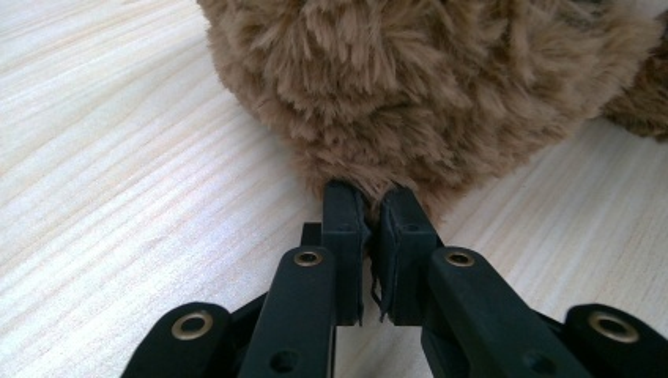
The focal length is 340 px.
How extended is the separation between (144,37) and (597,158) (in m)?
0.214

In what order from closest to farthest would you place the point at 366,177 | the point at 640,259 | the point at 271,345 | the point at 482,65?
the point at 271,345 → the point at 482,65 → the point at 366,177 → the point at 640,259

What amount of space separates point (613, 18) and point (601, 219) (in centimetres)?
8.2

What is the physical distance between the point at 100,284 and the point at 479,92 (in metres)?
0.119

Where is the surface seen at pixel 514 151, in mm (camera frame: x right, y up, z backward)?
(44, 9, -83)

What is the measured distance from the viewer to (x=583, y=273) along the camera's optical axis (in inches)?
4.41

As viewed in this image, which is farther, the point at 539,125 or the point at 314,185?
the point at 314,185

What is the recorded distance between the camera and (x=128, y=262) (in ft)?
0.356

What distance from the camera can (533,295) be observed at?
108mm

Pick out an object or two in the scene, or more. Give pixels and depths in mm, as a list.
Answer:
- table (118, 158): 130 mm
- bear (426, 87): 73 mm

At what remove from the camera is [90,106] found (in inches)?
5.65

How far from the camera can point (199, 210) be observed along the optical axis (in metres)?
0.119

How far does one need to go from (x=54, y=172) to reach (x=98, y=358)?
7.3 cm

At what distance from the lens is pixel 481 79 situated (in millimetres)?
72

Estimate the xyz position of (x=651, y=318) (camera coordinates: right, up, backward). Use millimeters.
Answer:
(97, -40, -104)

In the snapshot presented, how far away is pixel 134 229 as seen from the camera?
0.376ft

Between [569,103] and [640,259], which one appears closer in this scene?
[569,103]

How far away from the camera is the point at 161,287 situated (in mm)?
105
